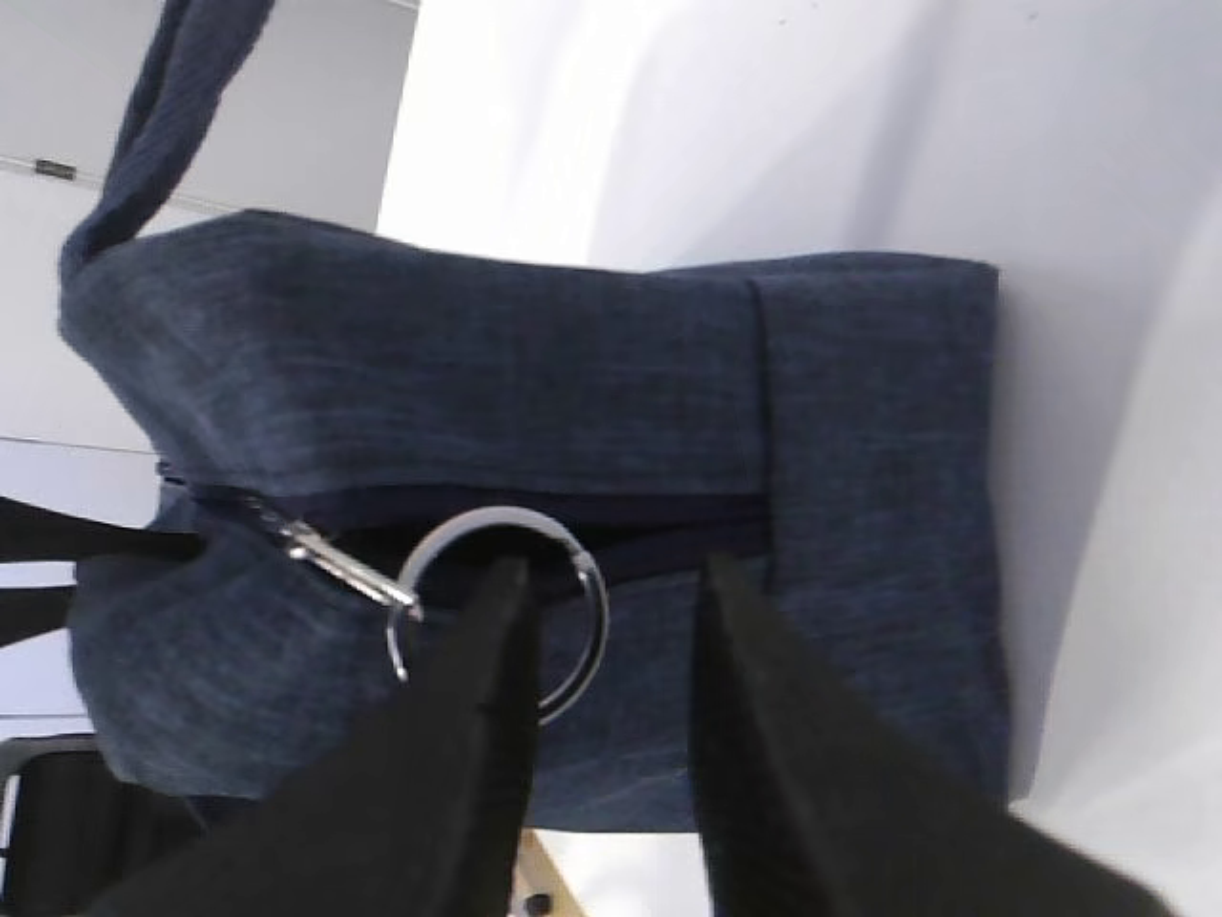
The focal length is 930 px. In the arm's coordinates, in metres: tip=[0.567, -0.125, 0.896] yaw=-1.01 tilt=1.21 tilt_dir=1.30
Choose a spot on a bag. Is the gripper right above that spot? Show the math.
Bag: at (783, 415)
Spot straight below the gripper: (1191, 659)
Error right in the picture ≈ -0.013 m
Error up in the picture ≈ 0.040 m
Picture right, in the arm's axes = (cos(yaw), sin(yaw)) = (cos(-1.01), sin(-1.01)) = (0.532, -0.847)
Picture up, in the arm's axes = (-sin(yaw), cos(yaw)) = (0.847, 0.532)
Move = error right × picture right + error up × picture up = -0.013 × (0.532, -0.847) + 0.040 × (0.847, 0.532) = (0.027, 0.032) m
New position = tip + move = (0.567, -0.125) + (0.027, 0.032) = (0.594, -0.093) m
Length of the move = √(0.027² + 0.032²) = 0.042 m
Lined up (within 0.02 m)? 0.042 ≥ 0.02, so no
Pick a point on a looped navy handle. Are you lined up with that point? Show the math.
Looped navy handle: at (205, 39)
Spot straight below the gripper: (1191, 659)
Error right in the picture ≈ -0.052 m
Error up in the picture ≈ 0.109 m
Picture right, in the arm's axes = (cos(yaw), sin(yaw)) = (cos(-1.01), sin(-1.01)) = (0.532, -0.847)
Picture up, in the arm's axes = (-sin(yaw), cos(yaw)) = (0.847, 0.532)
Move = error right × picture right + error up × picture up = -0.052 × (0.532, -0.847) + 0.109 × (0.847, 0.532) = (0.065, 0.102) m
New position = tip + move = (0.567, -0.125) + (0.065, 0.102) = (0.632, -0.023) m
Length of the move = √(0.065² + 0.102²) = 0.121 m
Lined up (within 0.02 m)? 0.121 ≥ 0.02, so no
